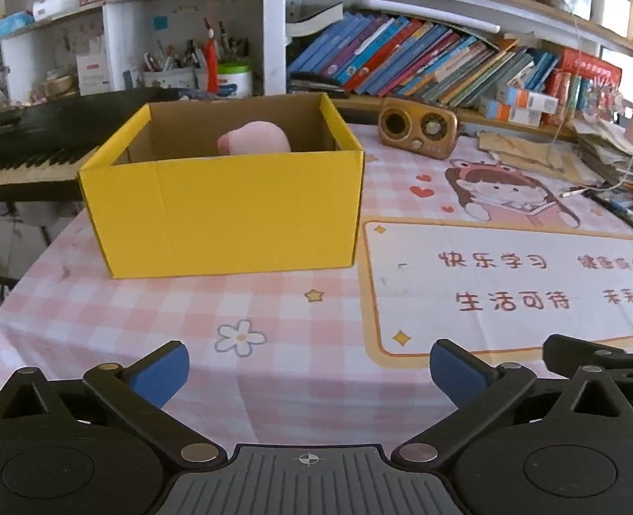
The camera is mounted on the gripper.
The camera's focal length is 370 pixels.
The pink plush toy at [256, 140] — depth, in cm? -> 37.2 centimeters
camera to the yellow box at [229, 218] distance pls
(in cm) -> 29.9 centimeters
Which lies at a shorter distance from the camera: the table at [289, 388] or the surface at [189, 143]? -> the table at [289, 388]
Find the real distance, not the image one, between the pink plush toy at [256, 140] and the yellow box at [229, 218]. (in cm) -> 11.6 centimeters
Can you tell how far the surface at [209, 168] is from the camera, in cm? -> 26.9 centimeters
From the camera, how far is the surface at [541, 180], in cm? -> 55.6 centimeters
Find the distance between the surface at [508, 398] and the camera. (in cm) -> 7.4 centimeters
I'd like the distance from the camera to the surface at [240, 17]. (in cm) -> 80.7 centimeters
